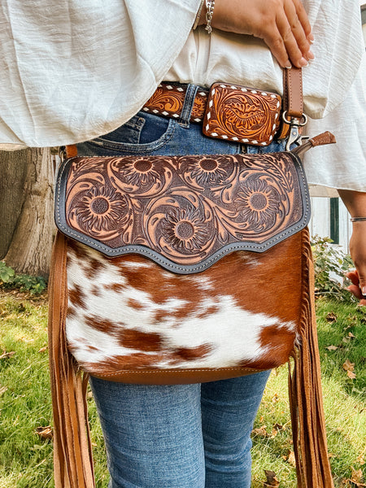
1. Need to know how long the tooled leather flap is before moving on. Tell me briefly.
Roughly 28.4 centimetres at its longest.
2. Figure out the length of the jean belt loop. Tell me briefly.
Roughly 4.9 centimetres.
3. What's the jean belt loop's width? Answer in a sentence.
I'd say 1.1 centimetres.
4. Give your best guess for how wide the tooled leather belt buckle is. Tell me briefly.
Around 8.8 centimetres, I'd say.
5. Roughly how long would you say the brown and white cowhide is? Answer in a sentence.
It's 25.9 centimetres long.
